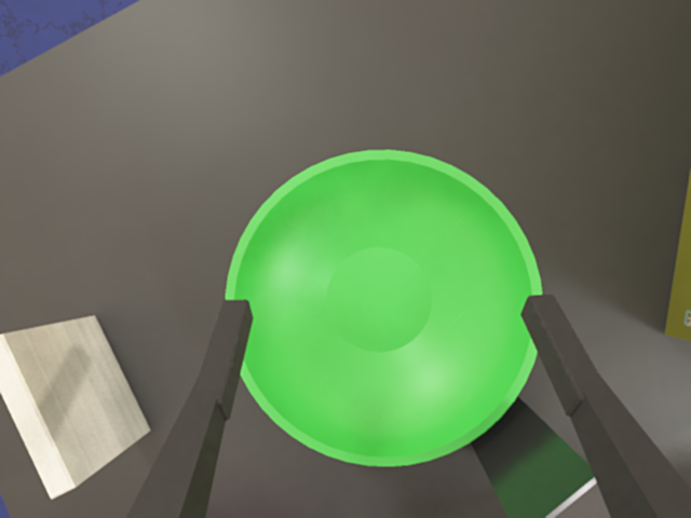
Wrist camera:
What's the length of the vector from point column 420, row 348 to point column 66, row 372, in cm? 14.9 centimeters
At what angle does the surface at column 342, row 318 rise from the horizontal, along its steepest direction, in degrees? 0°
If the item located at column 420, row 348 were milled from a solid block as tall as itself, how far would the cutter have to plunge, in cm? 3.0 centimeters
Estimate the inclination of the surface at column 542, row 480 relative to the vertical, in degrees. 0°
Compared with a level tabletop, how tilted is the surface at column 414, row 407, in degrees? 38°
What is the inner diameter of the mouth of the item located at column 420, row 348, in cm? 11.2 centimeters
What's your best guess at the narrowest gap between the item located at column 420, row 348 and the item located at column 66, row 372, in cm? 6.7 centimeters
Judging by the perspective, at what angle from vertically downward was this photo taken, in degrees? 5°
